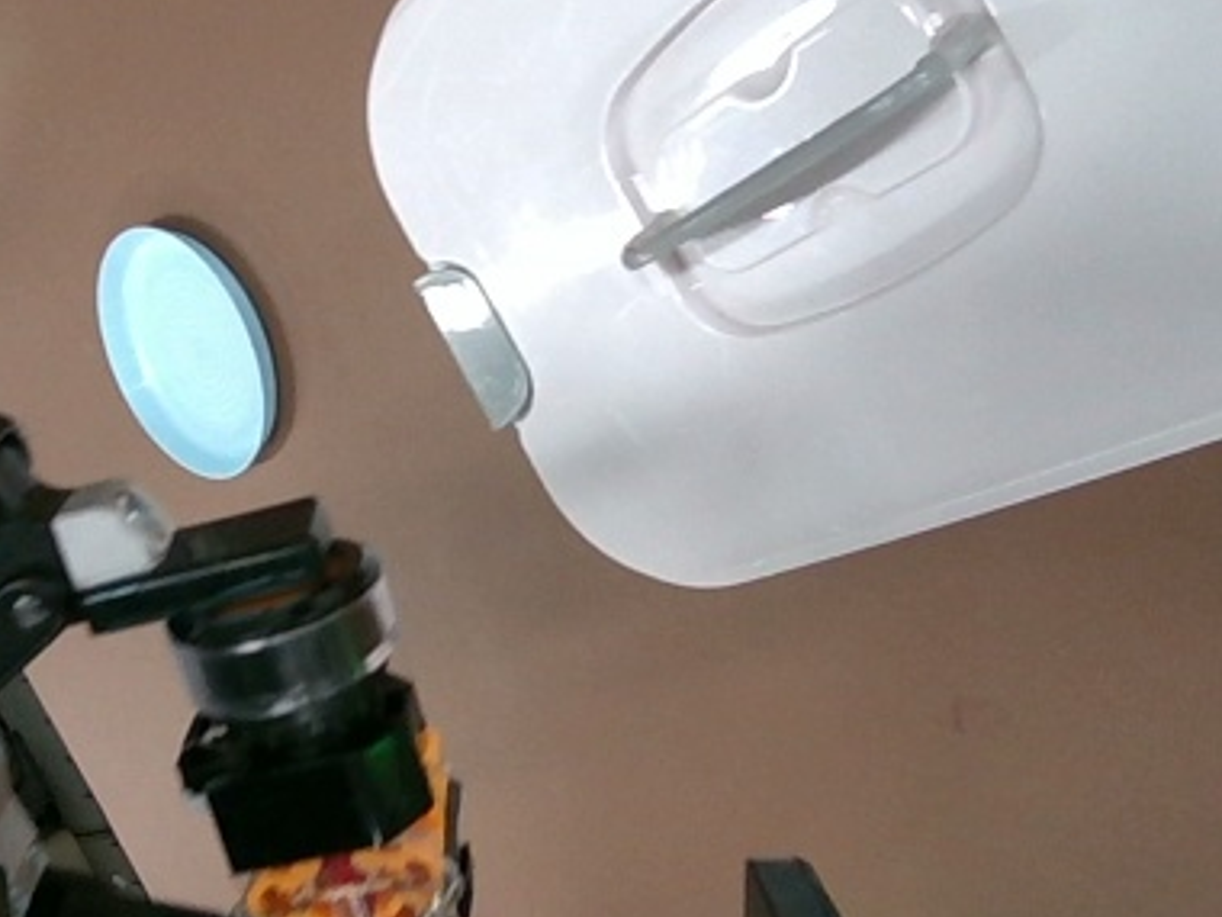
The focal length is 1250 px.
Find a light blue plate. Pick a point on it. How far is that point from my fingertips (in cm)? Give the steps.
Where the fingertips would meet: at (378, 886), depth ~ 16.4 cm
Light blue plate: at (184, 339), depth ~ 86.9 cm
Ahead = object depth - fingertip depth = 86.9 - 16.4 = 70.5 cm
Right of the fingertips ~ -18.2 cm
Down from the fingertips ~ -12.5 cm
Total distance = sqrt(ahead**2 + right**2 + down**2) = sqrt(70.5**2 + (-18.2)**2 + (-12.5)**2) = 73.9 cm
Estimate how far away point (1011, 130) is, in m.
0.314
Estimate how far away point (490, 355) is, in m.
0.460
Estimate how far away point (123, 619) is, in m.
0.268
